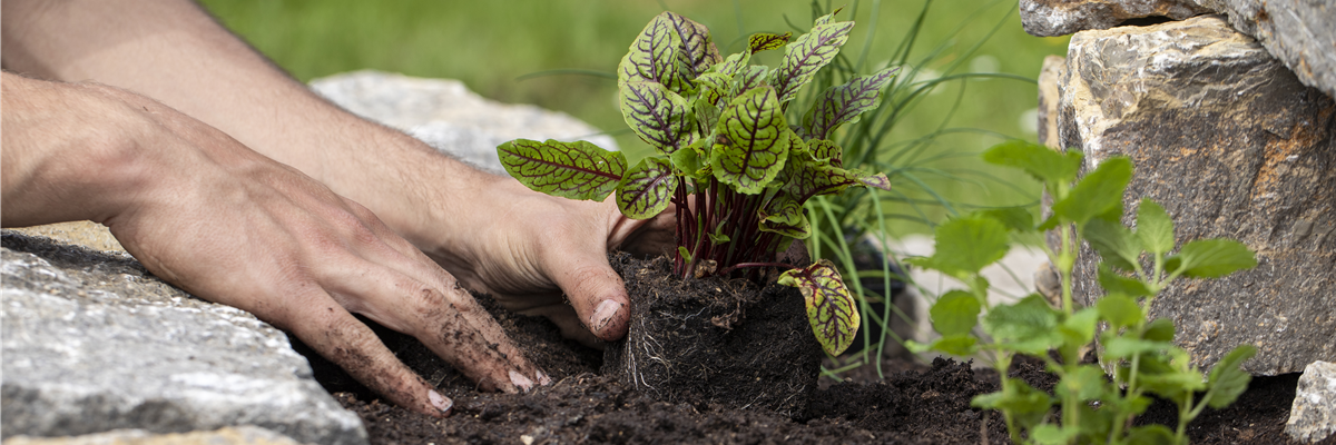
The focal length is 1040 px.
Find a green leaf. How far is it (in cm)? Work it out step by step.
Pixel: (563, 167)
Edges: (497, 155), (624, 174)
Apparent size = √((624 − 497)² + (174 − 155)²) = 128 px
Actual size ≈ 5.0 cm
Depth = focal length × actual size / apparent size = 1040 × 5.0 / 128 = 40.6 cm
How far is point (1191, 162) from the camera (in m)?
0.407
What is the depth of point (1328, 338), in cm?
42.0
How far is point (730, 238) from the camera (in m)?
0.422
